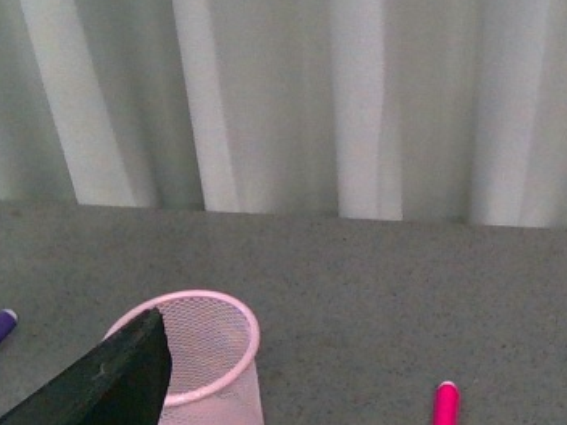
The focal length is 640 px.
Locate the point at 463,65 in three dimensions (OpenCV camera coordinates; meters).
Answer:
(0.171, -0.141, 0.591)

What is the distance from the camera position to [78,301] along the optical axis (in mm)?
578

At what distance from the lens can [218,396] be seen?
339 mm

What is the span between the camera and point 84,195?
0.72 m

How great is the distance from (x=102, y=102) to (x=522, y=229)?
0.43 m

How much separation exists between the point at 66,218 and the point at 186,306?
34.1cm

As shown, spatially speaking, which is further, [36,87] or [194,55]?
[36,87]

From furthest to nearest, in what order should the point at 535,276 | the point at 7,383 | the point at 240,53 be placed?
the point at 240,53, the point at 535,276, the point at 7,383

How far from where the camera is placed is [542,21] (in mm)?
504

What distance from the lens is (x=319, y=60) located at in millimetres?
626

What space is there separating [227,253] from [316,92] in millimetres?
184

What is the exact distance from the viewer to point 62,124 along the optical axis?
67.5 cm

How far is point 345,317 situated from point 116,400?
451mm

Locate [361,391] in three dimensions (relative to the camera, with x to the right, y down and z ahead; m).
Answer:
(0.056, 0.128, 0.460)

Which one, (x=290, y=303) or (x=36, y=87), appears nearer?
(x=290, y=303)

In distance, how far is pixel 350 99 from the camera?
59.3cm

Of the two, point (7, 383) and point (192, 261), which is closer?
point (7, 383)

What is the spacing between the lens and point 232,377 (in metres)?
0.34

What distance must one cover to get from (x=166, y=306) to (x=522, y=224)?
389mm

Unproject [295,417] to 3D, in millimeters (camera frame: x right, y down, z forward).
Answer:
(9, 141, 447)

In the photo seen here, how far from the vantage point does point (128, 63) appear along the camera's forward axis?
650 millimetres

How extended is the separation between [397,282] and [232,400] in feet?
0.82

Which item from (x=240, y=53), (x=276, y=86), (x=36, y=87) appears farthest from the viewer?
(x=36, y=87)
